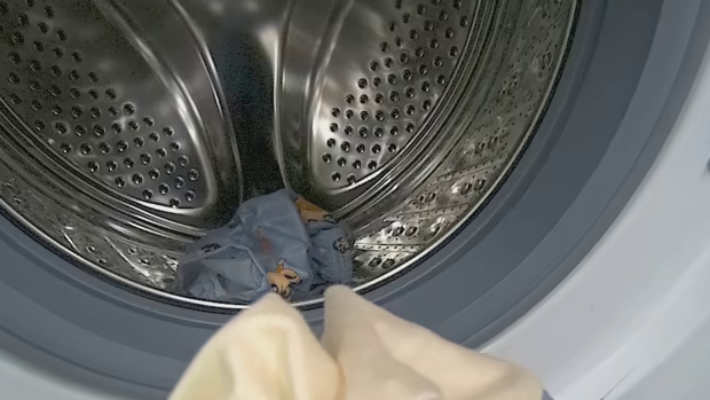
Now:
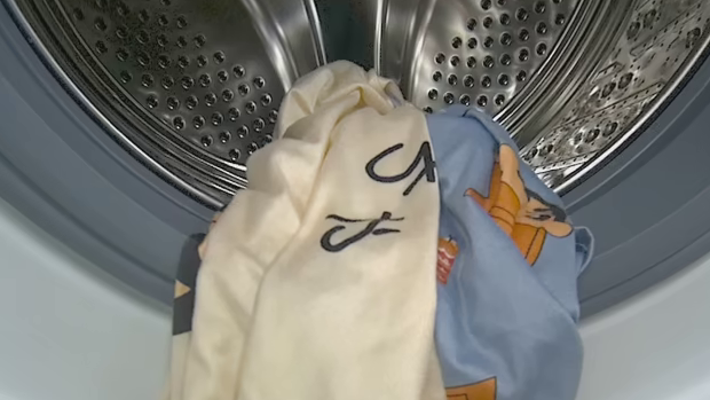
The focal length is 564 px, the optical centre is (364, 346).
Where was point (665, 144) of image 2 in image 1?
[482, 239]
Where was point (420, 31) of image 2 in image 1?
[315, 92]
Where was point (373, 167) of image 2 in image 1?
moved
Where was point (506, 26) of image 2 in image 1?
[393, 90]
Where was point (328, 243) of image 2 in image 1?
moved
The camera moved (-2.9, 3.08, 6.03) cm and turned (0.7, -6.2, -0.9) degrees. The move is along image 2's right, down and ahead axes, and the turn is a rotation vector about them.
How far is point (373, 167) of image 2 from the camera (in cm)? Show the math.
In image 1: it moved, so can't triangulate
Depth: about 17.9 cm
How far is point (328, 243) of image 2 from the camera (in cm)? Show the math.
In image 1: it moved, so can't triangulate
Depth: about 17.1 cm
